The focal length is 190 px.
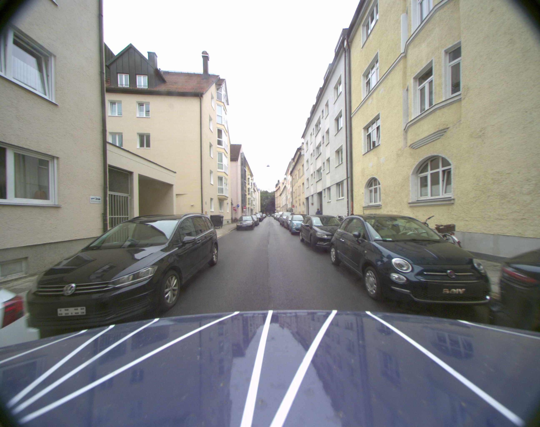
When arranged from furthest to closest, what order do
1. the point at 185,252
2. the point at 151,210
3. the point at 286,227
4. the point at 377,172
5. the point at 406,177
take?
1. the point at 286,227
2. the point at 151,210
3. the point at 377,172
4. the point at 406,177
5. the point at 185,252

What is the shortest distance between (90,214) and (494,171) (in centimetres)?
1164

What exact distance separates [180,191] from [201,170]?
2.59 m

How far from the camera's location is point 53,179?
5.11 m

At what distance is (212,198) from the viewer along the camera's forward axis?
19228mm

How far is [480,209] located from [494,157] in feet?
4.44

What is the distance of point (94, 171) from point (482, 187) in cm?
1161

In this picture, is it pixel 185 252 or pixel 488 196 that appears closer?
pixel 185 252

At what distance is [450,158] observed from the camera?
599cm

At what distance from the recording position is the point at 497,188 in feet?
15.7

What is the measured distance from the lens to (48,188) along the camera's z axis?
506 centimetres

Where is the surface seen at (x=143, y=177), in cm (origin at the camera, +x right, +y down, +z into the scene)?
(-588, -175, 875)

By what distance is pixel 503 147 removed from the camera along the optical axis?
184 inches

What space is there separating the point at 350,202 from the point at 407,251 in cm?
1084

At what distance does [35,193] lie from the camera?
511cm

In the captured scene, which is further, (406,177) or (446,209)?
(406,177)

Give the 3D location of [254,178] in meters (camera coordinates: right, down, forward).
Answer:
(-5.28, -11.60, 59.81)

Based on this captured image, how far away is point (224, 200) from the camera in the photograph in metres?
23.9

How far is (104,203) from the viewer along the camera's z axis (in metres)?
6.58

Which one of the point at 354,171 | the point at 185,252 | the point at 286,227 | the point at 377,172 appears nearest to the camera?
the point at 185,252

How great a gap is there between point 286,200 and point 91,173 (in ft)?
194

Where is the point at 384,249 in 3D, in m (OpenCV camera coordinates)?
(2.09, 0.61, 3.49)

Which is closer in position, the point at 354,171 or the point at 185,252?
the point at 185,252
